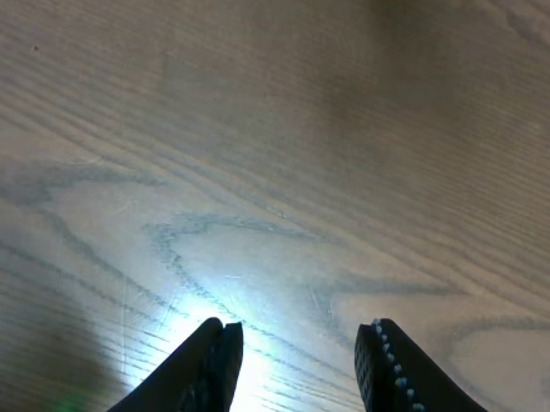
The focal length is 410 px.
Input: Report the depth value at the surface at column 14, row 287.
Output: Approx. 275 millimetres
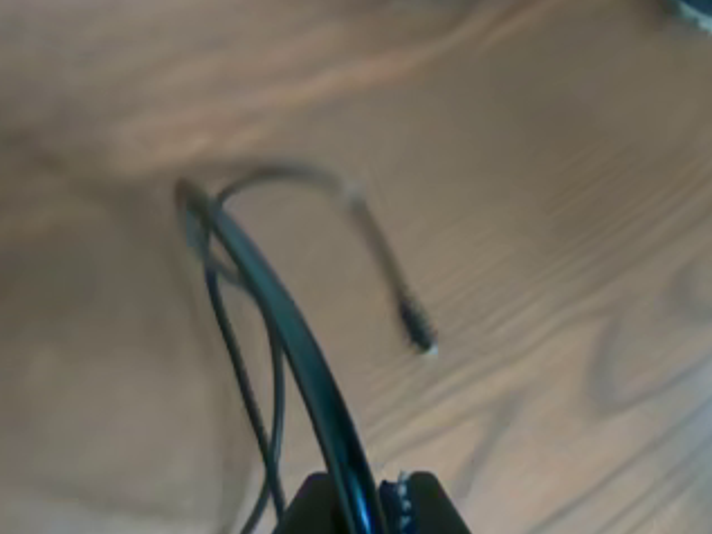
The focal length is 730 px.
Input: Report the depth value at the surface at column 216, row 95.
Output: Approx. 367 millimetres
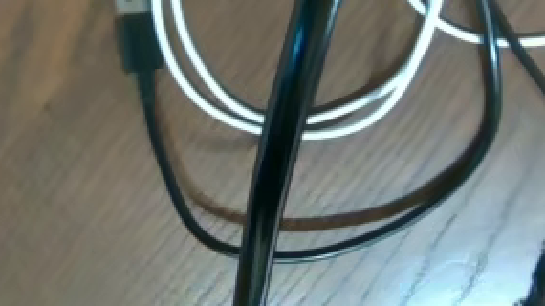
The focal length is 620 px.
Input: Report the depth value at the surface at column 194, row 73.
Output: Approx. 228 millimetres
